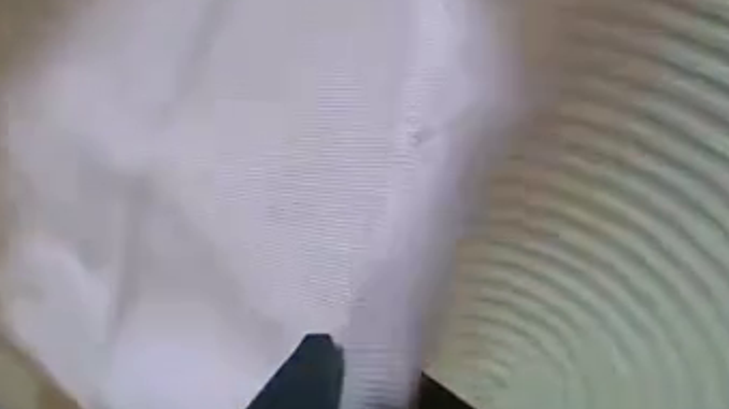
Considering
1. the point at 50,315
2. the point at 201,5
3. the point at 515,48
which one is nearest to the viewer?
the point at 515,48

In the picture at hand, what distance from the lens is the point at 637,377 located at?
174mm

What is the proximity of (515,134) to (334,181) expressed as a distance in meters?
0.048

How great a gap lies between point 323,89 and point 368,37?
0.018m

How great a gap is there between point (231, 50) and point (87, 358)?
0.489 ft

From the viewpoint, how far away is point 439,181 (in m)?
0.170

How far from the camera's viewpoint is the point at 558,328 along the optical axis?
176mm

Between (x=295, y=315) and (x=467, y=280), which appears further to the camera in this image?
(x=295, y=315)

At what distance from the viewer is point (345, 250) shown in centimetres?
19.1

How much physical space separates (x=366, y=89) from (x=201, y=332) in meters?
0.111

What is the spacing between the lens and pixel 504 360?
7.38 inches

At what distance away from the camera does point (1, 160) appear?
9.33 inches

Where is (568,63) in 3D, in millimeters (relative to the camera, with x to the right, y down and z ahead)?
(40, -28, 147)

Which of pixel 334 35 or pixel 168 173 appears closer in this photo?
pixel 334 35

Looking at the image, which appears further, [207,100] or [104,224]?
[104,224]

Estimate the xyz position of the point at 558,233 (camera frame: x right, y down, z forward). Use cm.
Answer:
(4.3, 0.7, 16.5)

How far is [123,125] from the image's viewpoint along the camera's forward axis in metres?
0.205

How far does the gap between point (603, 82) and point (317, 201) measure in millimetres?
76

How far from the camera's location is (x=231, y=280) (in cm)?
21.5

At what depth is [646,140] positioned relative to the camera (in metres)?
0.148

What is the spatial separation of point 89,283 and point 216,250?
0.216 feet

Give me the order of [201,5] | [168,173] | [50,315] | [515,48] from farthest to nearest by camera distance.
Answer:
[50,315] > [168,173] > [201,5] > [515,48]

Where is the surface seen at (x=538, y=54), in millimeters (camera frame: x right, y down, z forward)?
(35, -30, 149)
